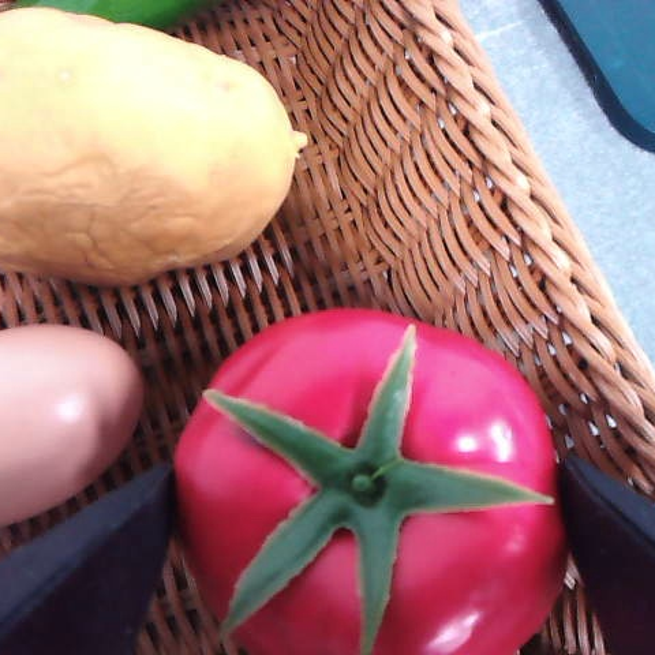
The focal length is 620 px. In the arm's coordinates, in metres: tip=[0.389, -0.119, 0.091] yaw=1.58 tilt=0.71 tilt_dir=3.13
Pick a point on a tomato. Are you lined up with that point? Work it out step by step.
Tomato: pixel (374, 478)
Where the gripper would land, going straight down: (375, 477)
Error right in the image ≈ -0.001 m
Error up in the image ≈ -0.002 m
Image right, in the arm's axes = (cos(yaw), sin(yaw)) = (cos(1.58), sin(1.58)) = (-0.009, 1.000)
Image up, in the arm's axes = (-sin(yaw), cos(yaw)) = (-1.000, -0.009)
Move = error right × image right + error up × image up = -0.001 × (-0.009, 1.000) + (-0.002) × (-1.000, -0.009) = (0.002, -0.001) m
New position = tip + move = (0.389, -0.119) + (0.002, -0.001) = (0.391, -0.120) m
Distance to move = √(0.002² + (-0.001)²) = 0.002 m
Lined up (within 0.02 m)? 0.002 < 0.02, so yes
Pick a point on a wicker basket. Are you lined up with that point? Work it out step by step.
Wicker basket: pixel (468, 205)
Where the gripper would land, going straight down: (375, 477)
Error right in the image ≈ 0.024 m
Error up in the image ≈ 0.067 m
Image right, in the arm's axes = (cos(yaw), sin(yaw)) = (cos(1.58), sin(1.58)) = (-0.009, 1.000)
Image up, in the arm's axes = (-sin(yaw), cos(yaw)) = (-1.000, -0.009)
Move = error right × image right + error up × image up = 0.024 × (-0.009, 1.000) + 0.067 × (-1.000, -0.009) = (-0.067, 0.023) m
New position = tip + move = (0.389, -0.119) + (-0.067, 0.023) = (0.322, -0.096) m
Distance to move = √((-0.067)² + 0.023²) = 0.071 m
Lined up (within 0.02 m)? 0.071 ≥ 0.02, so no
